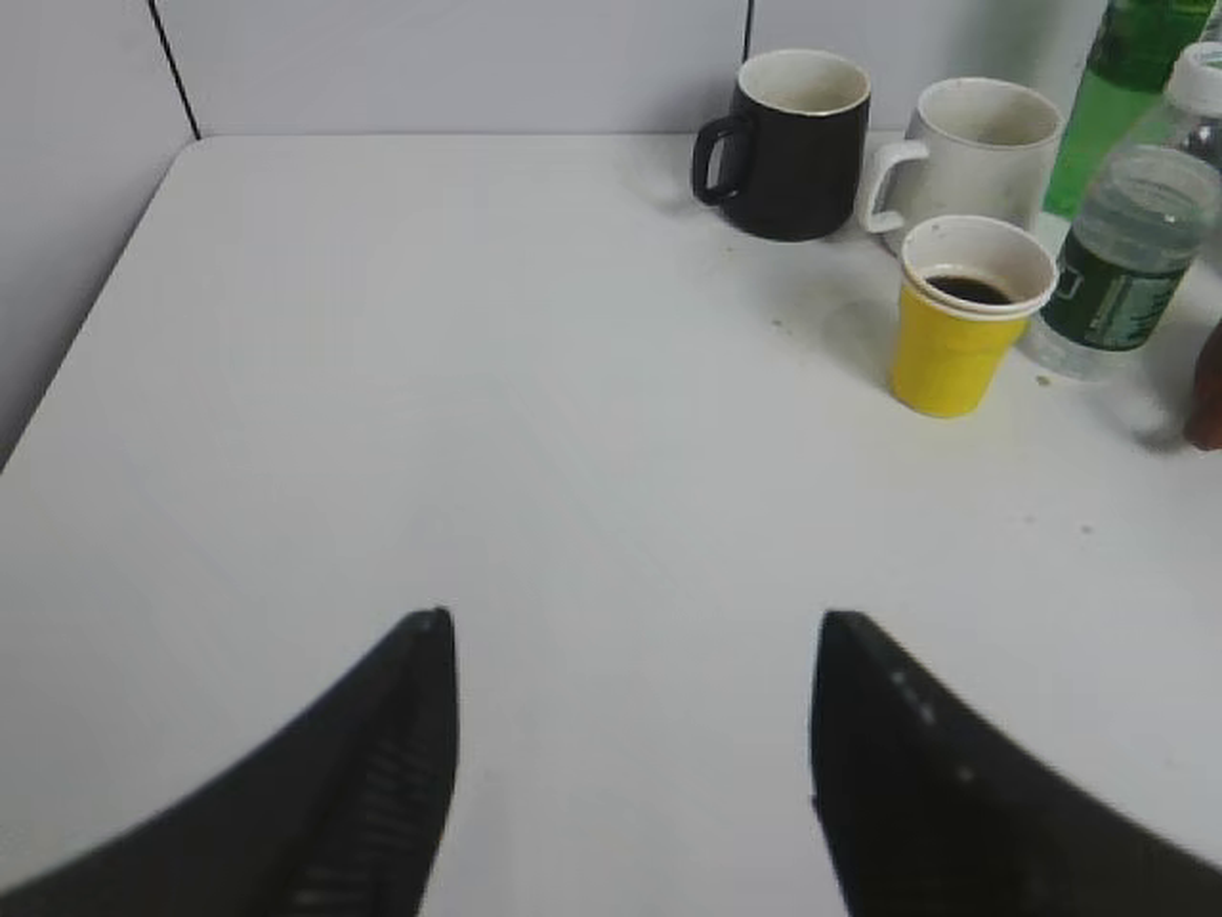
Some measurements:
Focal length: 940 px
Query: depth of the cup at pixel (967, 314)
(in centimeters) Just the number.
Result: 44.0
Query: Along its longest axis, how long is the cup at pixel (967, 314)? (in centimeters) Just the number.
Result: 10.0
